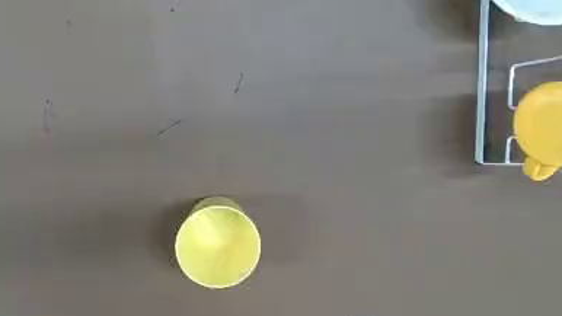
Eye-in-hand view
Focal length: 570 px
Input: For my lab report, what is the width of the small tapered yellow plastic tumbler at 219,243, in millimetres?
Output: 79
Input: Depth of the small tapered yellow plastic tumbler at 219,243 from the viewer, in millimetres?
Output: 530
